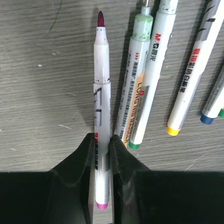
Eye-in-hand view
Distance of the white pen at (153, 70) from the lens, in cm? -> 12.0
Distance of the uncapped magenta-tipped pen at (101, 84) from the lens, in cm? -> 11.3
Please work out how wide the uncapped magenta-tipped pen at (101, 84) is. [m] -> 0.010
